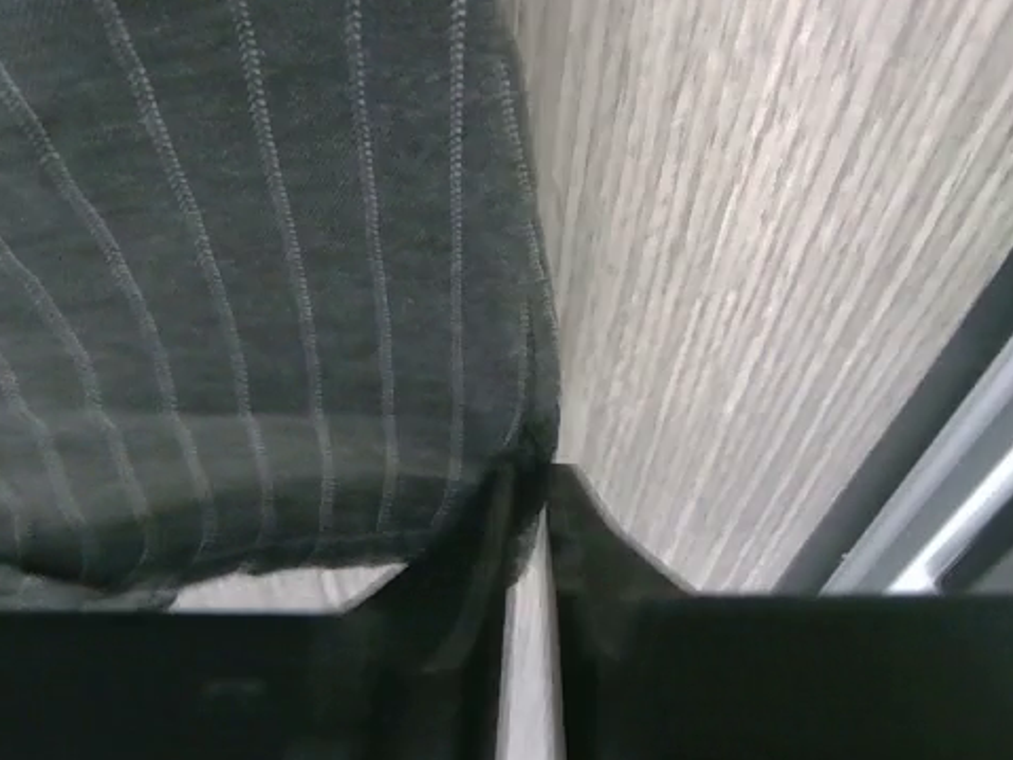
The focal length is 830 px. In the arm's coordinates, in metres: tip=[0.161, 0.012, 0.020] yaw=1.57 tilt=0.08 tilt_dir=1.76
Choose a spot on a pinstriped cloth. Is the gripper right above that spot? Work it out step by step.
Pinstriped cloth: pixel (216, 308)
Going straight down, the gripper lands at: (532, 440)
Offset right in the image ≈ -0.047 m
Offset up in the image ≈ 0.035 m
Image right, in the arm's axes = (cos(yaw), sin(yaw)) = (cos(1.57), sin(1.57)) = (0.001, 1.000)
Image up, in the arm's axes = (-sin(yaw), cos(yaw)) = (-1.000, 0.001)
Move = offset right × image right + offset up × image up = -0.047 × (0.001, 1.000) + 0.035 × (-1.000, 0.001) = (-0.035, -0.047) m
New position = tip + move = (0.161, 0.012) + (-0.035, -0.047) = (0.126, -0.035) m
Distance to move = √((-0.035)² + (-0.047)²) = 0.059 m
Lined up (within 0.02 m)? 0.059 ≥ 0.02, so no
